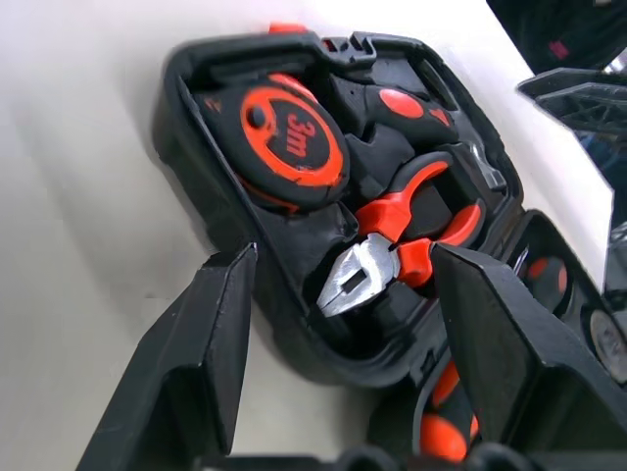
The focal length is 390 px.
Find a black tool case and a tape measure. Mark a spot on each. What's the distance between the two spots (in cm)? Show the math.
Black tool case: at (340, 348), depth ≈ 13.4 cm
Tape measure: at (284, 146), depth ≈ 14.9 cm
Gap across the image ≈ 7.6 cm
Depth gap = 14.9 − 13.4 = 1.5 cm
Total distance = √(gap across the image² + depth gap²) = √(7.6² + 1.5²) = 7.7 cm
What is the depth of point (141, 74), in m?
0.153
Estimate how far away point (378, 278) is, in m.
0.156
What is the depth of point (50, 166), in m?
0.123
